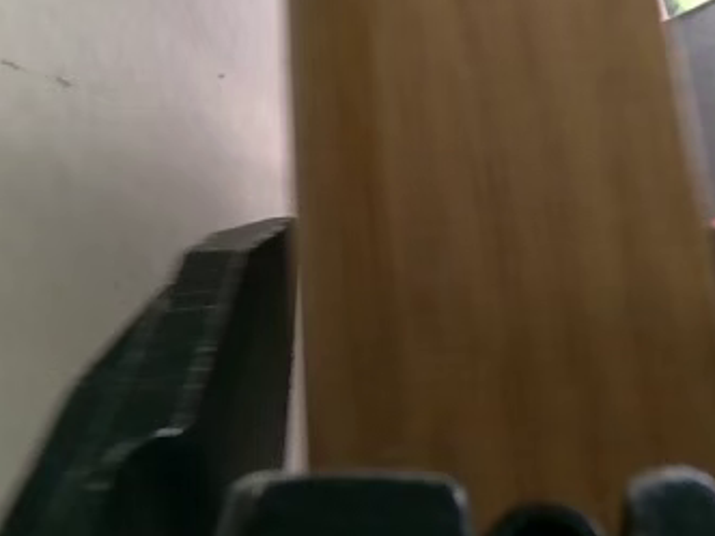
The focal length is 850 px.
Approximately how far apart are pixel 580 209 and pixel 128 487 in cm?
4.7

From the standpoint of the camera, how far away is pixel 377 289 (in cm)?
7.9

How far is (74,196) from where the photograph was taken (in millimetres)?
160

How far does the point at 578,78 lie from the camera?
86mm

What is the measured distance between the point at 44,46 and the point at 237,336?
108 millimetres

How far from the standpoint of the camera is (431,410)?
0.08 metres

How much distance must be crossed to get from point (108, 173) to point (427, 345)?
0.358ft

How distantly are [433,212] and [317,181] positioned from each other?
0.01 meters

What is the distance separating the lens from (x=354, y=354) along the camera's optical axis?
7.8 cm

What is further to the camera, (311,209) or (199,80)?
(199,80)

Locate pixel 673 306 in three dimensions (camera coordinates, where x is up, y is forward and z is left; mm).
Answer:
(-4, 77, -29)

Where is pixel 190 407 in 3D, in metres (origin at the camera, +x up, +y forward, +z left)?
(-0.011, 0.069, 0.013)

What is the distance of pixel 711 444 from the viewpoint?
7.3 centimetres

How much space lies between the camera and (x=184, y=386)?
2.82 inches

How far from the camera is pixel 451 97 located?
86 mm

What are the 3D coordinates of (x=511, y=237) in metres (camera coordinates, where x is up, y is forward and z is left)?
(0.003, 0.080, -0.015)

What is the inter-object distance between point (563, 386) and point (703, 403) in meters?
0.01

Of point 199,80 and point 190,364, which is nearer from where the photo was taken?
point 190,364

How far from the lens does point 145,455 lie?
66 mm

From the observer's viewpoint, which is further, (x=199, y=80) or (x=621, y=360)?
(x=199, y=80)
